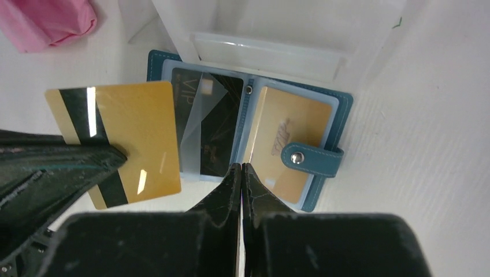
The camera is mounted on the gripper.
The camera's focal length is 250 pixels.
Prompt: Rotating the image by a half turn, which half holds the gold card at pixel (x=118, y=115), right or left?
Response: right

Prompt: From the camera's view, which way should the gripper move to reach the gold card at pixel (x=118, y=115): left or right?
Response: left

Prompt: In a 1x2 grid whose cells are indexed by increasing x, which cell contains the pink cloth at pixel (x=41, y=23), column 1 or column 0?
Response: column 0

